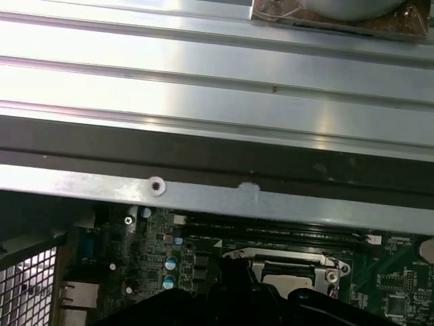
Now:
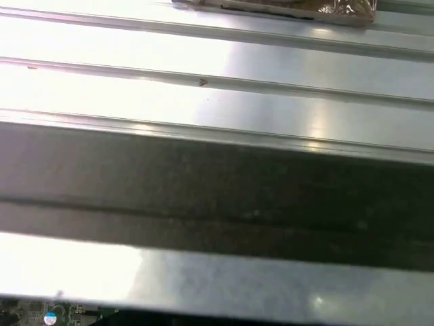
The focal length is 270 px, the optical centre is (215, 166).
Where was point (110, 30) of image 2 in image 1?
[197, 43]
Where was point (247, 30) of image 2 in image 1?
[315, 45]
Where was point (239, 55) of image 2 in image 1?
[307, 67]
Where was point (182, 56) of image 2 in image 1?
[258, 67]
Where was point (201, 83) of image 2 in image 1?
[273, 90]
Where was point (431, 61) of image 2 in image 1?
out of view
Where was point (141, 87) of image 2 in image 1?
[224, 93]
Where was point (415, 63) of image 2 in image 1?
out of view
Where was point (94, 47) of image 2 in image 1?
[184, 58]
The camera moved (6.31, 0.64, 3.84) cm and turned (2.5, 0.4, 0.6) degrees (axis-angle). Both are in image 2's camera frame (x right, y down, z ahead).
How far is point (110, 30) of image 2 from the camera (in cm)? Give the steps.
Match in image 1: (197, 43)
Lens distortion: small
Corrected for the turn = (197, 43) rotated by (-2.5, -0.4, -0.6) degrees = (194, 57)
Parallax in x = 194 − 110 = 84 px
Pixels from centre = 194 − 215 = -21 px
Depth = (focal length × move right − pixels from centre × move ahead) ÷ parallax = (270 × 6.31 − (-21) × 3.84) ÷ 84 = (1703.7 − (-80.64)) ÷ 84 = 1784.34 ÷ 84 = 21.2 cm
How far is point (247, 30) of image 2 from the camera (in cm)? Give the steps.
Match in image 1: (315, 45)
Lens distortion: small
Corrected for the turn = (315, 45) rotated by (-2.5, -0.4, -0.6) degrees = (310, 58)
Parallax in x = 310 − 247 = 63 px
Pixels from centre = 310 − 215 = 95 px
Depth = (focal length × move right − pixels from centre × move ahead) ÷ parallax = (270 × 6.31 − 95 × 3.84) ÷ 63 = (1703.7 − 364.8) ÷ 63 = 1338.9 ÷ 63 = 21.3 cm
